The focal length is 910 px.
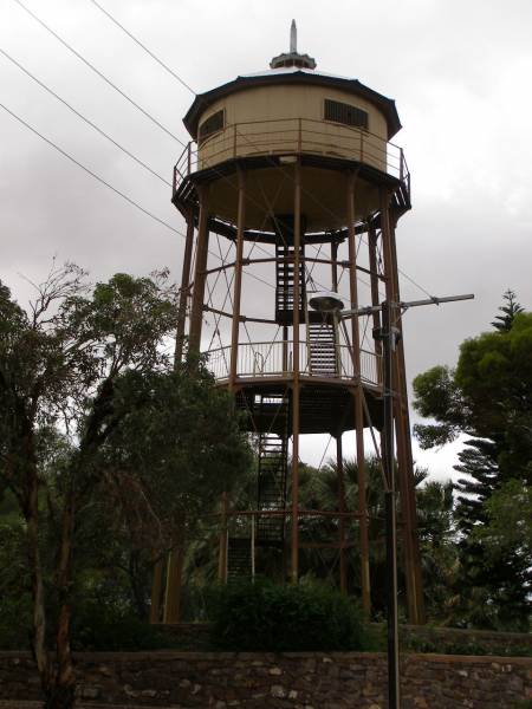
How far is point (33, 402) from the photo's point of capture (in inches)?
554

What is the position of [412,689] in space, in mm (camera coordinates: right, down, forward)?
(2719, 6242, 16984)

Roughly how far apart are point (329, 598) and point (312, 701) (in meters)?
1.94

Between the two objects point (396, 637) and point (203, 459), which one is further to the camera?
point (203, 459)

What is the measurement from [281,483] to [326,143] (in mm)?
8667

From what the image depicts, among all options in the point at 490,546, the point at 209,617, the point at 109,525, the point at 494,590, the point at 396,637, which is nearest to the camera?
the point at 396,637

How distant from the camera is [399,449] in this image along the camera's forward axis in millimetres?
23016

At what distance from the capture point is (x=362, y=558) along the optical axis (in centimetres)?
2011

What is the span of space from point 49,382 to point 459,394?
15171 mm

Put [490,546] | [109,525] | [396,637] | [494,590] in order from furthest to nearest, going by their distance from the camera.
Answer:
[494,590] → [490,546] → [109,525] → [396,637]

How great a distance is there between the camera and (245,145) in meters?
23.0

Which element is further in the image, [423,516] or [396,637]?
[423,516]

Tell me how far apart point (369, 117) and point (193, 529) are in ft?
42.7

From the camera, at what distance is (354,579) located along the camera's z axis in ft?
88.5

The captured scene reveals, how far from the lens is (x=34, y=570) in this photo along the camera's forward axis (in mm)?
13641

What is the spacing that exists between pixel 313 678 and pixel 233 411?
5.12 metres

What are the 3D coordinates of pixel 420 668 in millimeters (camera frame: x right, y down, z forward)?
(2900, 5900, 17141)

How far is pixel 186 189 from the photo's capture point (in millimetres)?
24594

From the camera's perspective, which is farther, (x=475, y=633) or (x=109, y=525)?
(x=475, y=633)

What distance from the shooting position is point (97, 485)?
14242 millimetres

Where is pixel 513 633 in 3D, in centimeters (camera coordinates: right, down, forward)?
(571, 644, 2102)

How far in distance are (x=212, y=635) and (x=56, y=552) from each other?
4082mm

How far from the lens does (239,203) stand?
22.3m
